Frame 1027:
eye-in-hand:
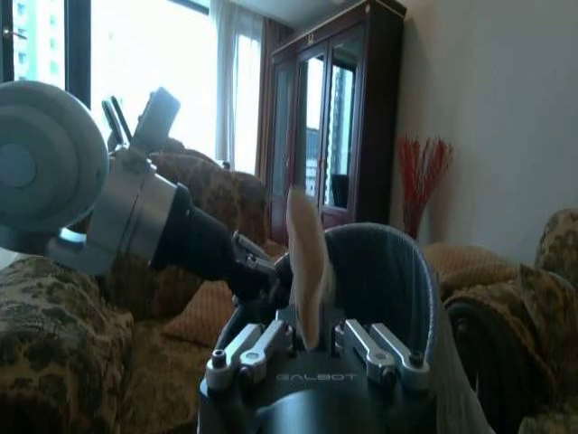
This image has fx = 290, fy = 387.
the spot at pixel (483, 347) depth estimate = 1.1 m
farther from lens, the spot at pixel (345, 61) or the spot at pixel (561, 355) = The spot at pixel (345, 61)
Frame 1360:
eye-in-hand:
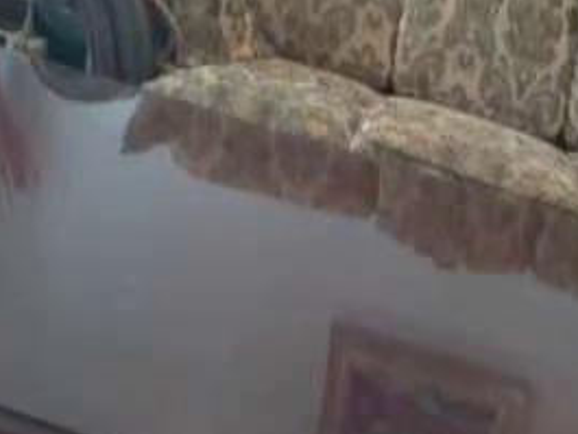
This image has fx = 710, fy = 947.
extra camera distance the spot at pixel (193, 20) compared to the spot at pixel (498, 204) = 0.7 m
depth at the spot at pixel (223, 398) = 0.6 m
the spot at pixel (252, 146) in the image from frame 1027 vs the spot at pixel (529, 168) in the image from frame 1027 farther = The spot at pixel (252, 146) in the image from frame 1027
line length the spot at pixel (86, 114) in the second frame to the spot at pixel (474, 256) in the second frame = 0.6 m
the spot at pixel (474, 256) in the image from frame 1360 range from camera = 1.0 m
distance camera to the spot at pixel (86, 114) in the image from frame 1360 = 1.2 m
